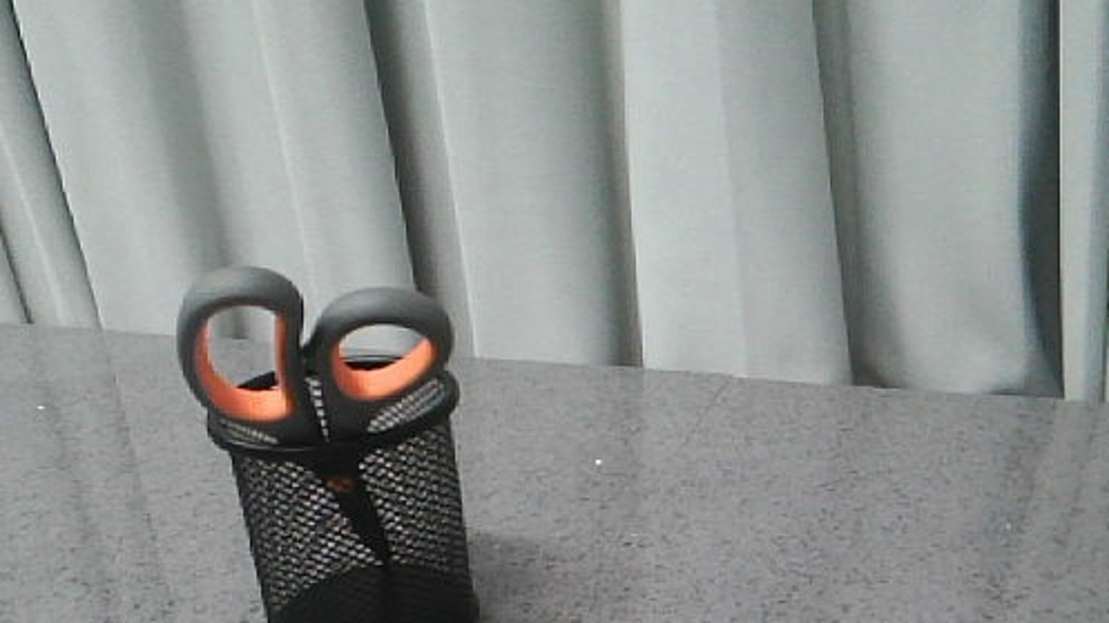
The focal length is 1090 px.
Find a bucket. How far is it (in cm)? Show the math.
Pixel: (355, 543)
Opposite edges: (252, 556), (462, 516)
Size in the image = sqrt((462 - 252)^2 + (556 - 516)^2) = 214 px
Physical size: about 7.6 cm
Depth = focal length * physical size / size in the image = 1090 * 7.6 / 214 = 38.7 cm
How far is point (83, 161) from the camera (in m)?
0.762
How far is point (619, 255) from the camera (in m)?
0.699
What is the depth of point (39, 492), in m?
0.568
